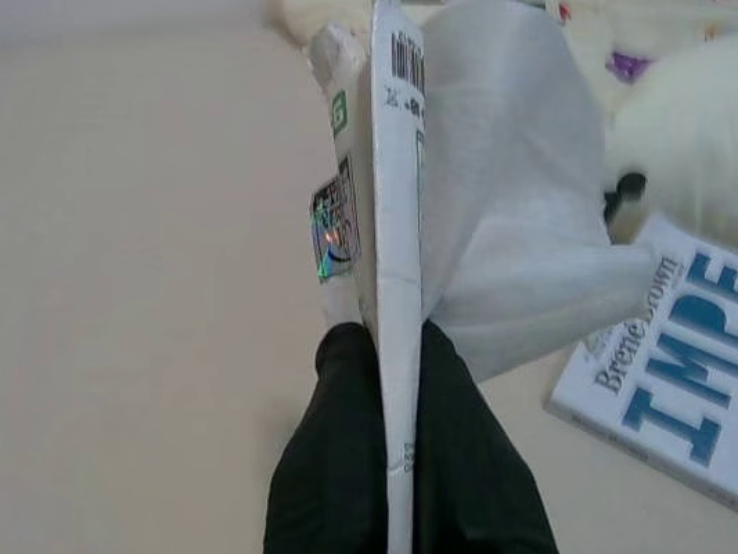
Input: Check which of the white plastic wrapper at (x=450, y=186) and the point at (x=121, y=220) is farther from the camera.
Output: point at (x=121, y=220)
Input: Need the farther of the point at (x=137, y=157) and the point at (x=488, y=72) from the camera.
Output: point at (x=137, y=157)
Input: Seen from the camera, which is farther off, the point at (x=562, y=461) or the point at (x=590, y=281)?
Output: point at (x=562, y=461)
Input: In the actual world, the point at (x=488, y=72) is how far from the white plastic wrapper at (x=450, y=186) (metres)? Round it.
Output: 0.03
Input: camera to the point at (x=143, y=503) distance pls
Answer in metres. Round it.
Output: 0.25
Input: Checking: how far is the point at (x=143, y=503) from the point at (x=562, y=461) (metres)? Round it.
Output: 0.19
Input: Let me know the depth of the point at (x=615, y=540). Answer in metres. Round it.
Output: 0.25
Input: What's the distance between the point at (x=137, y=157) and the point at (x=615, y=540) (metres)? Round it.
Output: 0.43
